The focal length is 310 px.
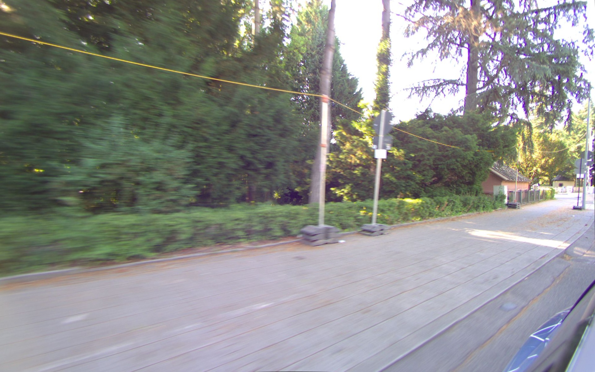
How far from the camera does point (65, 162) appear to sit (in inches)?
209

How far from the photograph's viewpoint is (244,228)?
6.73 metres

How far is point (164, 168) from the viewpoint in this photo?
5692 mm

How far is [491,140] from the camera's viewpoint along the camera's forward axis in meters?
13.7

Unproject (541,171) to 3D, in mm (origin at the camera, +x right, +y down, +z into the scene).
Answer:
(25025, -1032, 31005)

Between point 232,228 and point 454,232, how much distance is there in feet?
19.3

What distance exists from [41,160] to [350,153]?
32.6ft

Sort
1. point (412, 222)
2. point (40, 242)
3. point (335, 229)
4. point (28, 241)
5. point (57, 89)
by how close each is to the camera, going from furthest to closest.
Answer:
point (412, 222) → point (335, 229) → point (57, 89) → point (40, 242) → point (28, 241)

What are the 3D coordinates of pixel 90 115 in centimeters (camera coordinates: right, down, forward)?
(-367, -117, 557)

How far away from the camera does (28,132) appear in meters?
5.14

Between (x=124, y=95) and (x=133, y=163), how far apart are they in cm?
122

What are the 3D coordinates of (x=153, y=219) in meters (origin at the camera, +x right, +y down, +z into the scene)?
(-2.19, 0.57, 4.82)

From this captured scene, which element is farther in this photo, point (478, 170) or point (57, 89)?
point (478, 170)

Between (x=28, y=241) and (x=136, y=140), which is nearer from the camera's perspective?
(x=28, y=241)

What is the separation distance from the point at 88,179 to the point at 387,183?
385 inches

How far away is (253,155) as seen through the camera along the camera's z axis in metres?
7.71

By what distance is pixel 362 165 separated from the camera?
13.8 m

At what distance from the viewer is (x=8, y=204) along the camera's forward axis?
16.0ft

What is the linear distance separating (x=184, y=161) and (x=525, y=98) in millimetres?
20815

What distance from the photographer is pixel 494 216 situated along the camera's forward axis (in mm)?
11904

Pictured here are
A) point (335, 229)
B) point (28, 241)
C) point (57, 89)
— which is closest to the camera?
point (28, 241)

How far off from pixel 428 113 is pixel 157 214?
42.6ft
